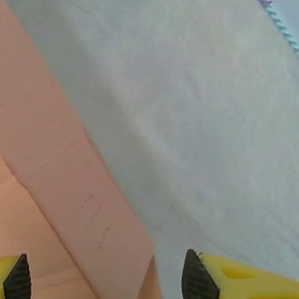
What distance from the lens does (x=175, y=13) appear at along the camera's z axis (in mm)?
422

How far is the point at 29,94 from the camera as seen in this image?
0.098 meters

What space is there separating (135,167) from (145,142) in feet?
0.089

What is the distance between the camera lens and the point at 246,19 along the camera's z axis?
1.577 ft

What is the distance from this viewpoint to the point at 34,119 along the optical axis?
96mm

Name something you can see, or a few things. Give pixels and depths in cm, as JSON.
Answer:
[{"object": "tabletop", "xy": [182, 75], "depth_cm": 39.6}]

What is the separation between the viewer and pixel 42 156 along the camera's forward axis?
95 millimetres

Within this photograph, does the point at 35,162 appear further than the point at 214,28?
No

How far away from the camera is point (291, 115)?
1.516ft

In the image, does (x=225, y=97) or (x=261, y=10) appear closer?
(x=225, y=97)

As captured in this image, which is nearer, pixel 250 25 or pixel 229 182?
pixel 229 182

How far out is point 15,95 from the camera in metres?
0.093

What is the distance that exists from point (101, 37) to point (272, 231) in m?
0.250

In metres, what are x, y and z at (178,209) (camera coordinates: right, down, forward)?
(0.024, 0.053, 0.340)

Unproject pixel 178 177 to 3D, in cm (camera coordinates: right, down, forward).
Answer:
(2.5, 2.5, 35.1)

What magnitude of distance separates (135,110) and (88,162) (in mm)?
245

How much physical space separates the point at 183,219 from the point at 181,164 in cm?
5.1

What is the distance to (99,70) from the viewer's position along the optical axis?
34.5cm
